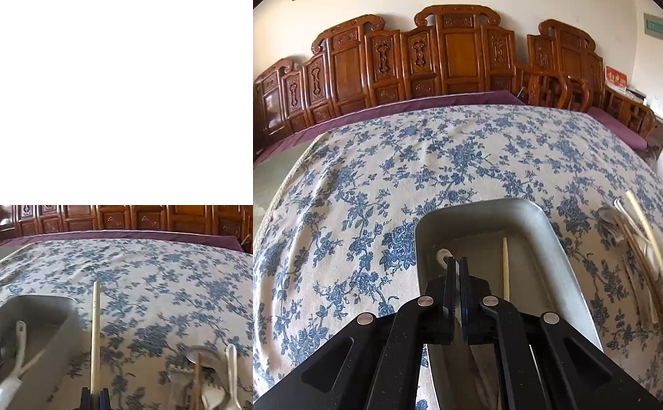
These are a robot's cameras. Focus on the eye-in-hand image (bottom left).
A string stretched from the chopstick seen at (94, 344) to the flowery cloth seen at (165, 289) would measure 0.27m.
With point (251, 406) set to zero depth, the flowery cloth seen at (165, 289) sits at 0.20m.
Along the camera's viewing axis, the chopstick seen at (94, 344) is 0.14m out.
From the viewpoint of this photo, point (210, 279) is 0.42m away.
